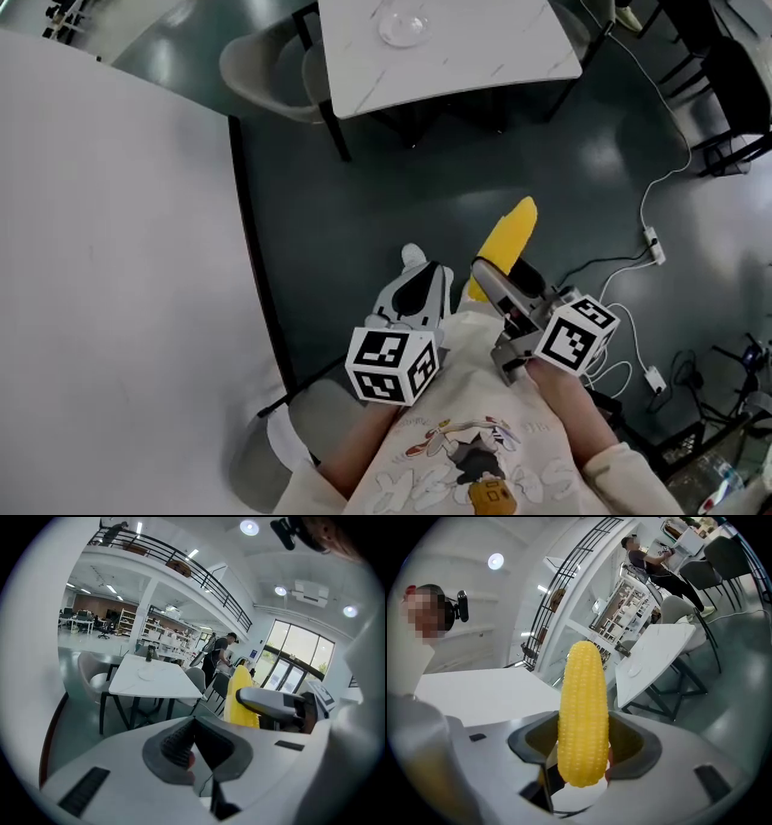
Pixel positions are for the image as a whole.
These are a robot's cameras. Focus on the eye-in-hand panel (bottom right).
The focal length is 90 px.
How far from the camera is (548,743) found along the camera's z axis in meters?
0.08

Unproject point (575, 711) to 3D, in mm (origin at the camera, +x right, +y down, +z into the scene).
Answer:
(-7, 47, 95)

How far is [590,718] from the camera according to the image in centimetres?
9.3

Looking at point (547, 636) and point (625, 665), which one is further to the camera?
point (547, 636)

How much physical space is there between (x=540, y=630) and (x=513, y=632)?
1515 millimetres

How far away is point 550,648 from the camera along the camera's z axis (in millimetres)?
3140

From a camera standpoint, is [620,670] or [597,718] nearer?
[597,718]

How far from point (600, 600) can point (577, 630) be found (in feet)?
3.79

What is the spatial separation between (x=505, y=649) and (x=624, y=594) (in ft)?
17.40

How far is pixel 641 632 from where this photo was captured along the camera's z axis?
2.57 m

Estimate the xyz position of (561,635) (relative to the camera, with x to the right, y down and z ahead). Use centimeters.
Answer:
(-74.1, -116.9, 303.6)

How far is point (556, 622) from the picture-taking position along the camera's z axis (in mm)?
2640

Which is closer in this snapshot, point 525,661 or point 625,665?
point 625,665

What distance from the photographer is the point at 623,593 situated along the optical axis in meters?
2.31

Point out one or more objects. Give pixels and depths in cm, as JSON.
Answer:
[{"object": "corn cob", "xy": [581, 697], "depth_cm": 9.9}]

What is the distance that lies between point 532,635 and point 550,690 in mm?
3108

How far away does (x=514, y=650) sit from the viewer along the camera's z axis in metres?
4.01

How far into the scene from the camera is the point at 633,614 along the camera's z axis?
7.152 ft
